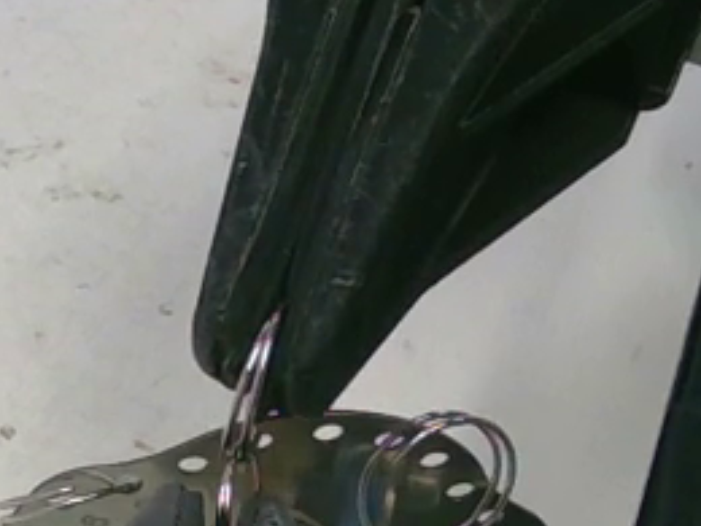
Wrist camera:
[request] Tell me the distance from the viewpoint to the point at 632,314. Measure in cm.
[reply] 46.5
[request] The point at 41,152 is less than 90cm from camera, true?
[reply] yes
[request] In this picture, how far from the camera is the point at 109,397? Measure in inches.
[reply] 14.9
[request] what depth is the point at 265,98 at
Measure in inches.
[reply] 5.6
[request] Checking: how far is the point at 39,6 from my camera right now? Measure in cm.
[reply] 54.1
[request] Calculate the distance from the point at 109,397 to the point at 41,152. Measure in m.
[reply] 0.131
